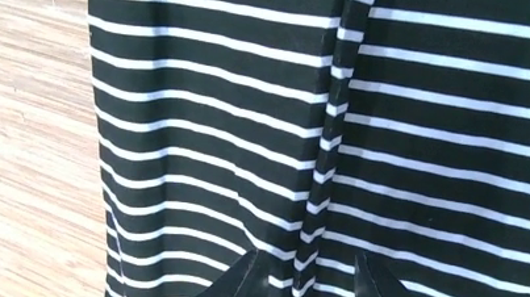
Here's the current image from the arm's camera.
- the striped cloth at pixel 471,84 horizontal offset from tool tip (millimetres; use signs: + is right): 41
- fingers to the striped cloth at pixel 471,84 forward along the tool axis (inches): 0.9
